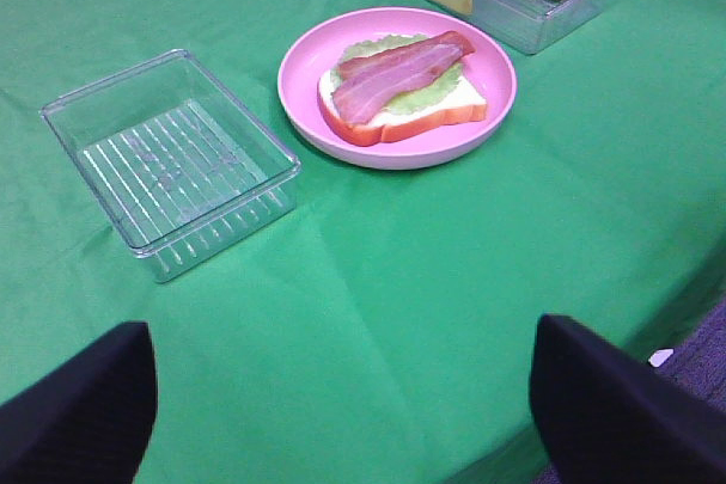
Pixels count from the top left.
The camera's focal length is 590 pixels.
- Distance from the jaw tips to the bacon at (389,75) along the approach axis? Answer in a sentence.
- For the fingertips to be even with the bacon at (389,75), the arm must advance 16.9 inches.
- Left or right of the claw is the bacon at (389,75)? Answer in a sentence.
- From the hand's current position, the bacon at (389,75) is to the right.
